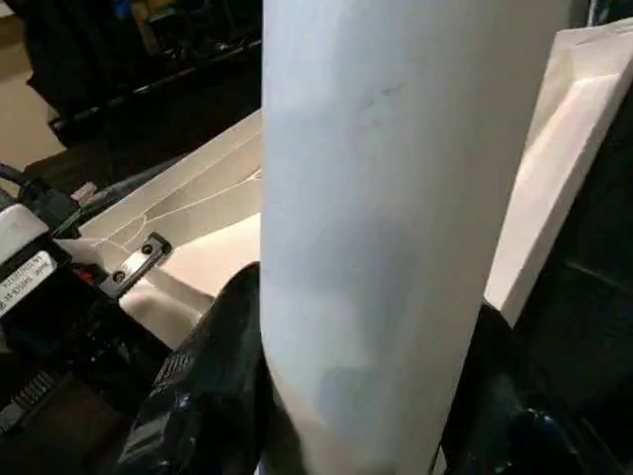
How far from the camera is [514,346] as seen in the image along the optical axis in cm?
7.3

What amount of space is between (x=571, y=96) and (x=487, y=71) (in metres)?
0.370

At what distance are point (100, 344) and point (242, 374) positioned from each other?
167mm

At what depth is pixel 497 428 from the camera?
6.4 centimetres

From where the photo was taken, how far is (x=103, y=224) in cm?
35.0

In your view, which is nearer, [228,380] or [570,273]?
[228,380]

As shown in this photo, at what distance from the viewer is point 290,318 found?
0.207 ft

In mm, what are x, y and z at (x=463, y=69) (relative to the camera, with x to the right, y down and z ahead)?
(17, -20, 44)

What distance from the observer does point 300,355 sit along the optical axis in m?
0.064

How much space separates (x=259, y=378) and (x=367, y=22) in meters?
0.058

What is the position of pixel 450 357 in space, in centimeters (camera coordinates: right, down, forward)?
(2.3, 2.0, 6.6)

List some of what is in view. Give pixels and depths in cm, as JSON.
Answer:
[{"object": "leg", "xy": [397, 199], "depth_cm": 5.0}]

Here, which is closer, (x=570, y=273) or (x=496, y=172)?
(x=496, y=172)

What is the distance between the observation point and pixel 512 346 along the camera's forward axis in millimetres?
72

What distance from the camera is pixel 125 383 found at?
19.5 cm

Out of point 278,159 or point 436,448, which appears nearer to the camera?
point 278,159

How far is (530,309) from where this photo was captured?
0.196 m

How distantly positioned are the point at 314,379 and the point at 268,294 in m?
0.016
